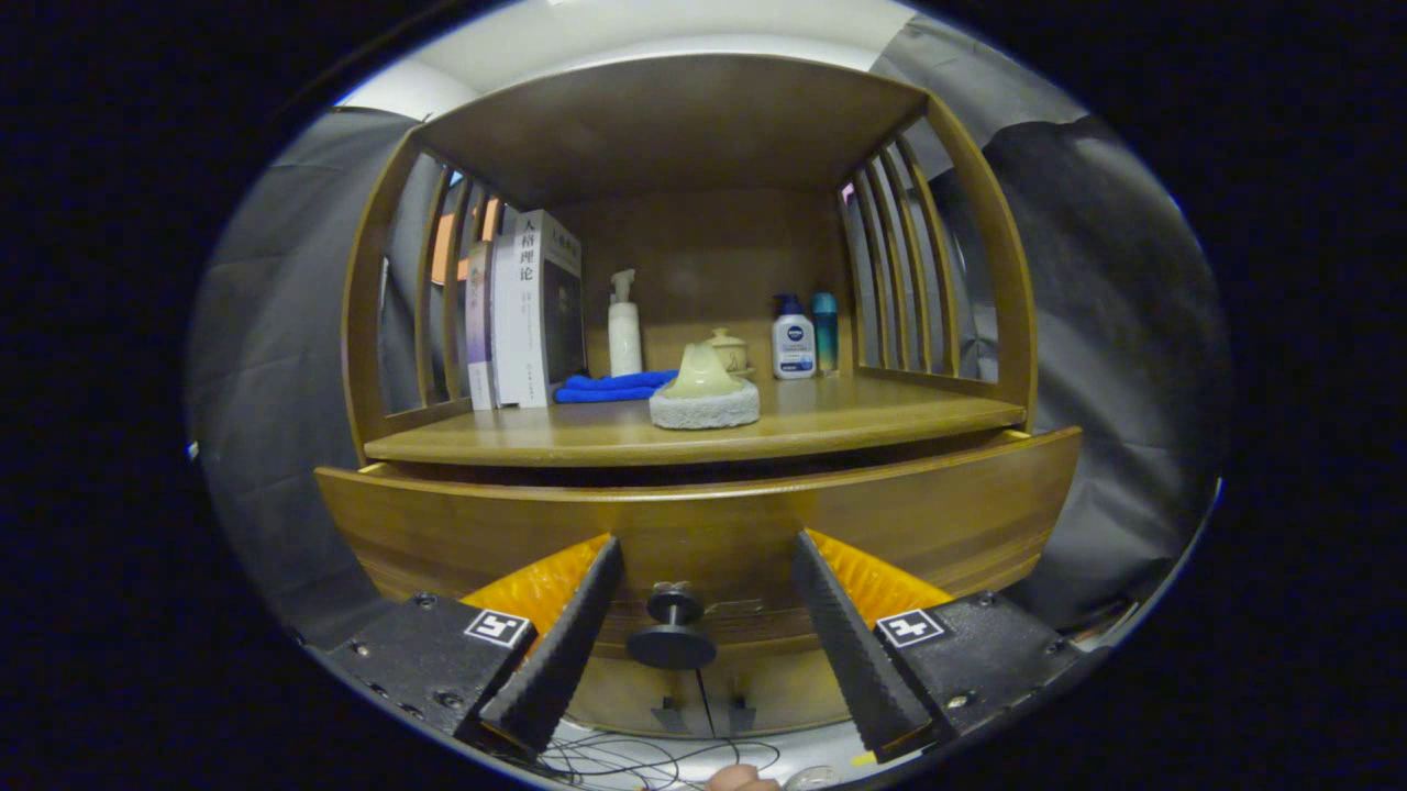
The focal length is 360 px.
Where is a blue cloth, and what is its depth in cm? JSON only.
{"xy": [618, 388], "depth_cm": 38.6}
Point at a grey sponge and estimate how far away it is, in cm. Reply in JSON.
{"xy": [726, 410], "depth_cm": 21.8}
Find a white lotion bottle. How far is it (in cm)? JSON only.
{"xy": [622, 316], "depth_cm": 47.1}
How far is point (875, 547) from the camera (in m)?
0.151
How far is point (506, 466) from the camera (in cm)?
19.1
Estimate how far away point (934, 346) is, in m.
0.333
